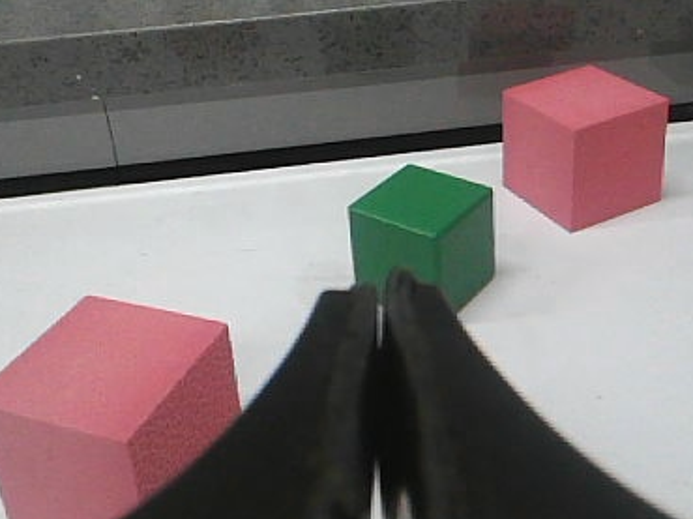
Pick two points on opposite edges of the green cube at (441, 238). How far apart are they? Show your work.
Physical span ≈ 6.9 cm
Endpoints: (349, 215), (492, 251)
Span in the image = √((492 − 349)² + (251 − 215)²) = 147 px
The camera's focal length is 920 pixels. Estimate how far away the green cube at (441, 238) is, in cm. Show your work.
Distance = focal length × physical span / span in the image = 920 × 6.9 / 147 = 43.2 cm
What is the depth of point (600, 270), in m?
0.437
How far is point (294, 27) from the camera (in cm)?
51.0
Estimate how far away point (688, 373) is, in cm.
37.2
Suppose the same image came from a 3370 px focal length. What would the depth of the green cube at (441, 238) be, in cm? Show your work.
Distance = focal length × physical span / span in the image = 3370 × 6.9 / 147 = 158.2 cm
